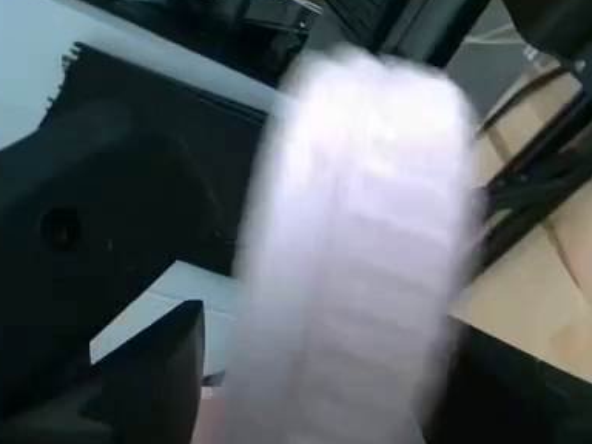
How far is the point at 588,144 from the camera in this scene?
1.515ft

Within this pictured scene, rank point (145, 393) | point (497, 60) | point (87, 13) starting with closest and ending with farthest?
point (145, 393)
point (497, 60)
point (87, 13)

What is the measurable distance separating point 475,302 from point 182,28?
3349 mm

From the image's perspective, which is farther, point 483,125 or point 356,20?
point 356,20

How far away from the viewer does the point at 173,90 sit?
332.8 centimetres

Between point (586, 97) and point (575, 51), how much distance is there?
10.7 centimetres

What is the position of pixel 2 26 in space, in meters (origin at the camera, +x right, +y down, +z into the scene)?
(-1.869, -1.241, 3.058)

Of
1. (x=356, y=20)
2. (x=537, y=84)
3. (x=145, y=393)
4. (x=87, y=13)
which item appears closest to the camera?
(x=145, y=393)

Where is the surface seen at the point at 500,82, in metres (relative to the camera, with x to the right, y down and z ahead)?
(0.253, -0.173, 0.644)

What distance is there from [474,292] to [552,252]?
9.8 cm

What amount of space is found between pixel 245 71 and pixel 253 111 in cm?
32.3

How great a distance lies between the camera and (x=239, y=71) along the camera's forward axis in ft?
11.52

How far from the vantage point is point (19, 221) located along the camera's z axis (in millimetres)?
74

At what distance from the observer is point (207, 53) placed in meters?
3.45

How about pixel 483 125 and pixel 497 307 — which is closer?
pixel 497 307

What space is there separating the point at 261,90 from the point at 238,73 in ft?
0.66

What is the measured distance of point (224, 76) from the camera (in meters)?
3.49

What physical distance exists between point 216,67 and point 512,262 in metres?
3.25

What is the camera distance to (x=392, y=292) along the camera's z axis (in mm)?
79

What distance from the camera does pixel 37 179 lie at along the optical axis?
0.08 meters

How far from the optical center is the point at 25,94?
123.57 inches

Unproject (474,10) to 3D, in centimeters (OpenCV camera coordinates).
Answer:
(24.5, -29.4, 71.7)

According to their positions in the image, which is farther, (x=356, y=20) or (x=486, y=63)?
(x=356, y=20)
